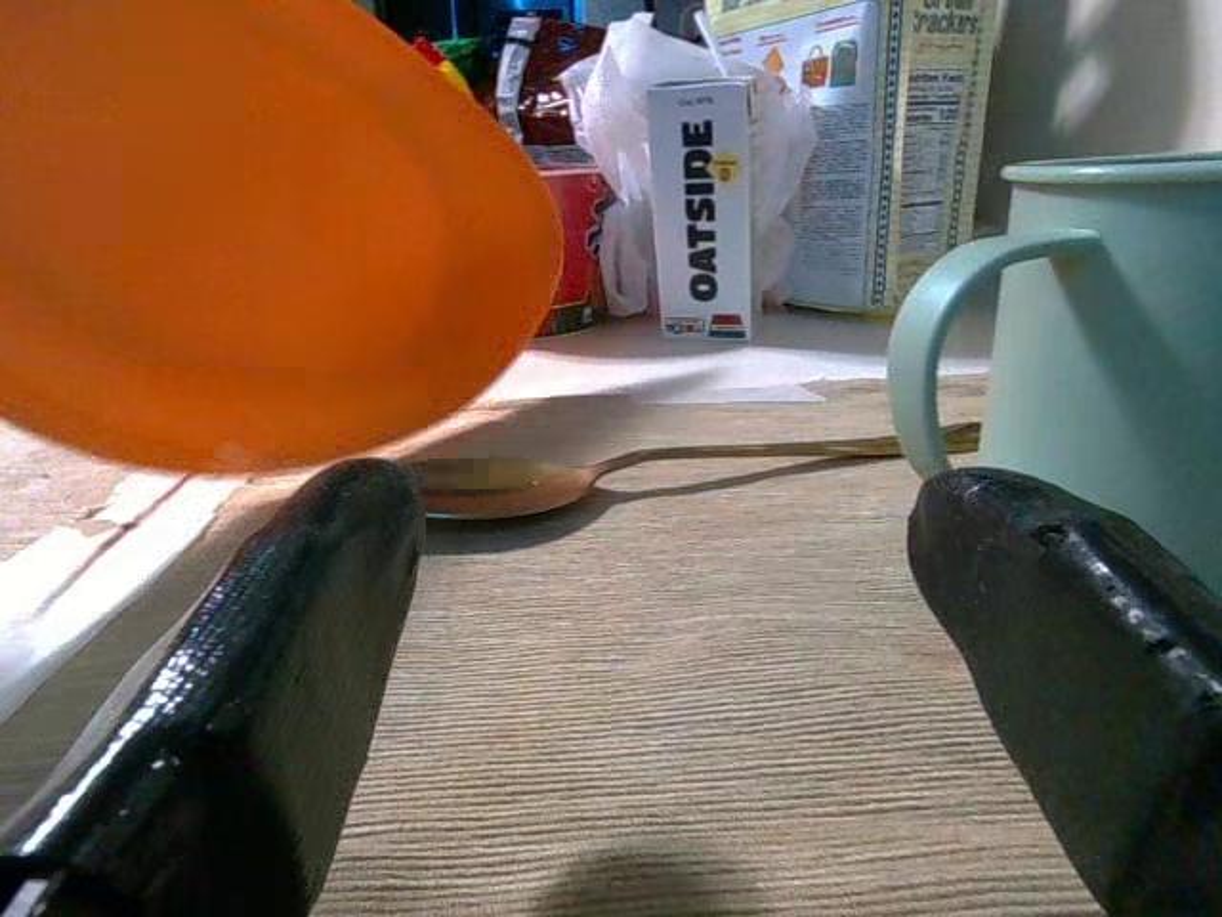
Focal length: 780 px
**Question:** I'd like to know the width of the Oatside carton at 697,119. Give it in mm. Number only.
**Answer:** 44

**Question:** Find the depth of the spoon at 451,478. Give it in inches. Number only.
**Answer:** 8.4

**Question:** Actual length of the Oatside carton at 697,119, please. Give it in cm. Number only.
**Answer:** 11.3

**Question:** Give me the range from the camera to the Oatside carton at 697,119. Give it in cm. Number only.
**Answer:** 33.3

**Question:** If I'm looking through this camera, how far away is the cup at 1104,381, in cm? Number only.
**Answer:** 14.1

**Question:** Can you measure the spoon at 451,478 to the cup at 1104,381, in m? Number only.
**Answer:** 0.154

